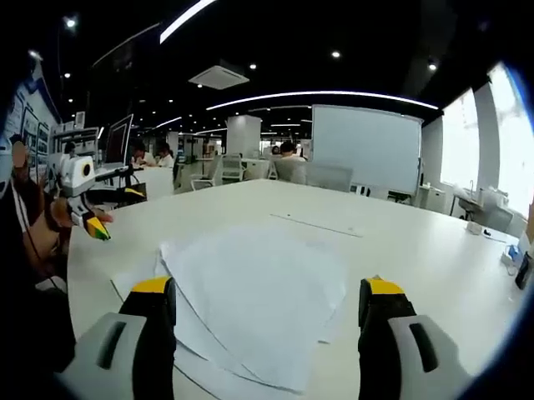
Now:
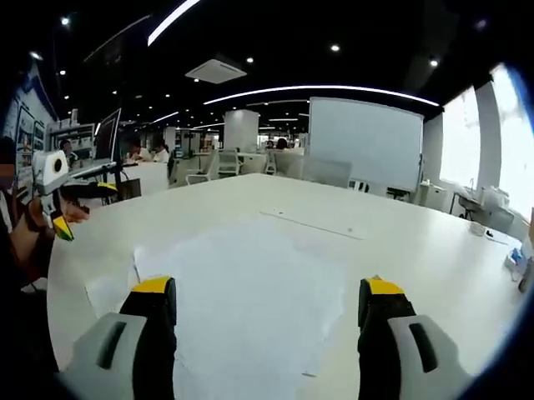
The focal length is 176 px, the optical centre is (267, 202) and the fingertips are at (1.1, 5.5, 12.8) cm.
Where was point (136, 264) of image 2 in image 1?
[164, 259]
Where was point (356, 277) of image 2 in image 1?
[357, 276]
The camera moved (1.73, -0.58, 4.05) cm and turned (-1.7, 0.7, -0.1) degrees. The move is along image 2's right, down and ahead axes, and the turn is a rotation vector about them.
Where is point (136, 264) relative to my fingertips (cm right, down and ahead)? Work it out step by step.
Same point in image 1: (164, 259)
Lens distortion: too large to triangulate
Depth by eye ≈ 20.7 cm
Right of the camera ≈ -20.6 cm
Down from the camera ≈ 9.8 cm
From the fingertips = (right, down, depth) - fingertips = (-20.6, 9.8, 20.7) - (1.1, 5.5, 12.8) = (-21.7, 4.3, 7.9) cm
Is that point where the fingertips would close? no
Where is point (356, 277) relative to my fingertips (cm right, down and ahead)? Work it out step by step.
Same point in image 1: (357, 276)
Lens distortion: too large to triangulate
Depth by eye ≈ 23.9 cm
Right of the camera ≈ 14.5 cm
Down from the camera ≈ 12.2 cm
From the fingertips = (right, down, depth) - fingertips = (14.5, 12.2, 23.9) - (1.1, 5.5, 12.8) = (13.4, 6.7, 11.1) cm
Is that point where the fingertips would close? no
